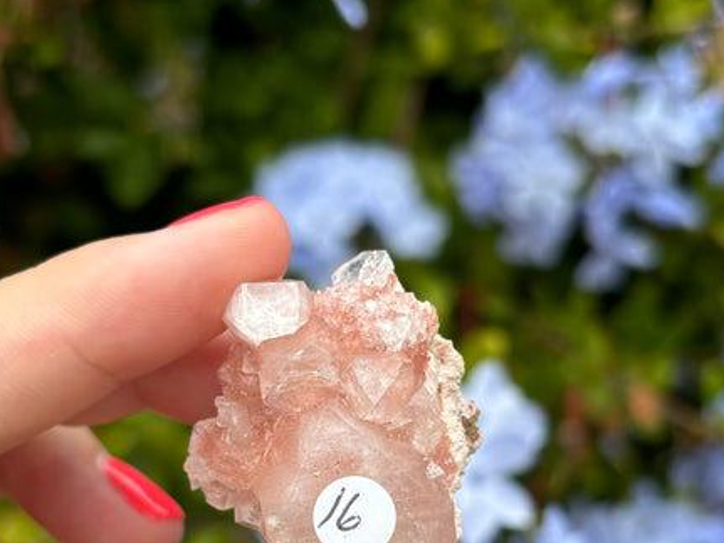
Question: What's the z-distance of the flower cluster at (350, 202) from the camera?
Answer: 55.4 centimeters

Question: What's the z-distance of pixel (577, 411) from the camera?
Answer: 60.8 centimeters

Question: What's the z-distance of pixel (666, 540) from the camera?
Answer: 62.1 centimeters

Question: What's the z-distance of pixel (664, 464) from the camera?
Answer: 66.3 centimeters

